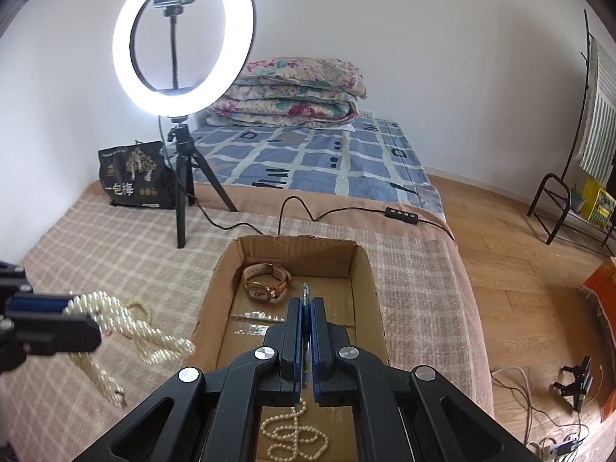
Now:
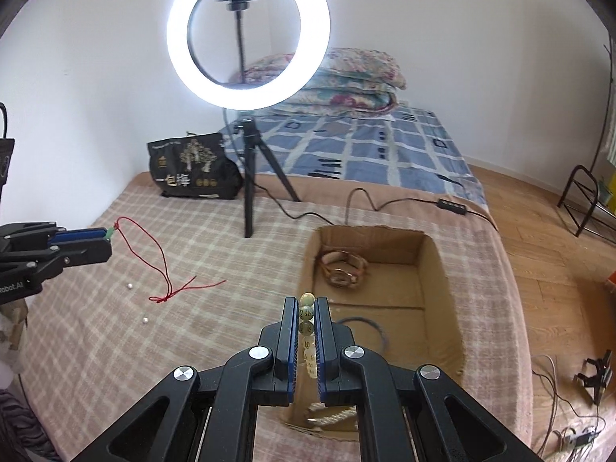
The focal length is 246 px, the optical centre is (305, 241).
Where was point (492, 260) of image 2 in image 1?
[444, 272]
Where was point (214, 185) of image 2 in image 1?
[155, 194]
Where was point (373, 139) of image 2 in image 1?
[327, 149]
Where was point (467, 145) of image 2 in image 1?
[432, 157]
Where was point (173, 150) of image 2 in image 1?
[120, 158]
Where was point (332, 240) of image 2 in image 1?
[255, 251]
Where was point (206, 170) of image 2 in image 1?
[148, 179]
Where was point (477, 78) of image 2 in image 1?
[444, 89]
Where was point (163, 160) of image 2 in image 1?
[111, 169]
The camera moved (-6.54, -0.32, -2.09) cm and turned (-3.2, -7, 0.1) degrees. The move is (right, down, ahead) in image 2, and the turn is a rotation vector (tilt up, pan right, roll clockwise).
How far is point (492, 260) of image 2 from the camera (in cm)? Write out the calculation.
Match in image 1: (444, 272)
Lens distortion: too large to triangulate
Estimated depth ≈ 33.6 cm
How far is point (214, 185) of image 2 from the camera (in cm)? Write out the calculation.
Match in image 1: (155, 194)
Lens distortion: too large to triangulate
Estimated depth ≈ 49.0 cm
